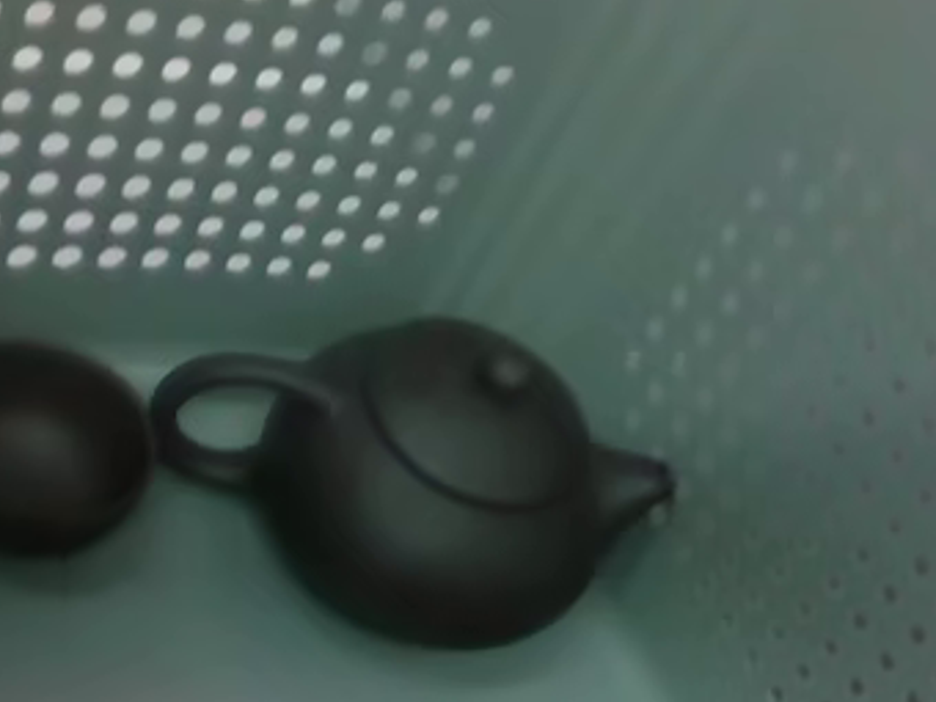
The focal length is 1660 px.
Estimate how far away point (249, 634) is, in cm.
36.0
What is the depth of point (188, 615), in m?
0.356
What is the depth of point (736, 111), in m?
0.344
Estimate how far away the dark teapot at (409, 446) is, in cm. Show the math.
Actual span ~ 6.9 cm
Edges: (300, 575), (502, 338)
Span in the image = sqrt((502 - 300)**2 + (575 - 338)**2) = 311 px
Depth = focal length * actual span / span in the image = 1660 * 6.9 / 311 = 36.8 cm
